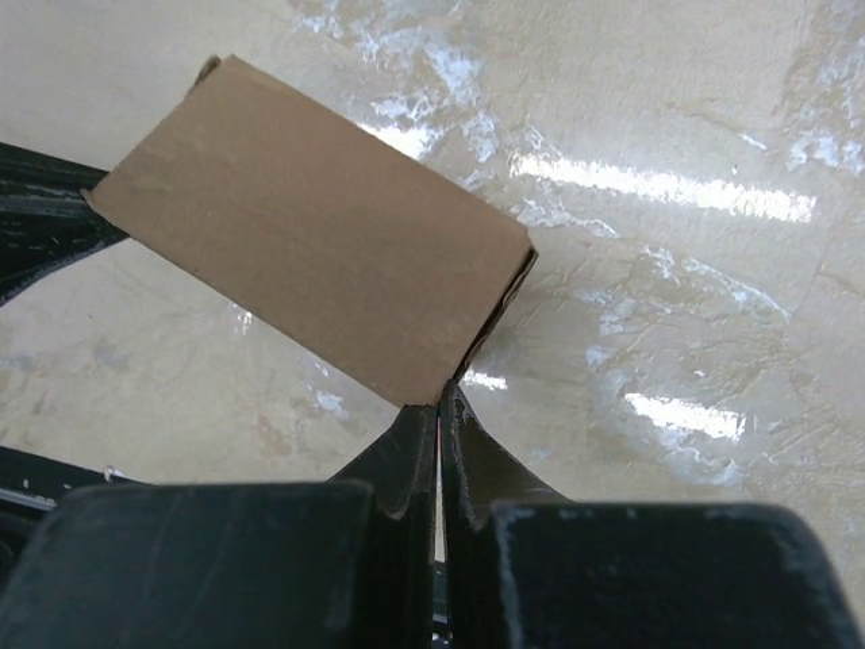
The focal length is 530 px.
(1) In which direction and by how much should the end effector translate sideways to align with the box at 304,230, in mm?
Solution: My estimate is 36 millimeters to the left.
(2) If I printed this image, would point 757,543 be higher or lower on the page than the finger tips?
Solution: In the image, point 757,543 appears lower than the finger tips.
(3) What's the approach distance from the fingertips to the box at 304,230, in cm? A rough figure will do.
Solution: I'd say 3 centimeters.
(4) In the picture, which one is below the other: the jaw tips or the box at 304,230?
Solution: In the picture, the jaw tips are below the box at 304,230.
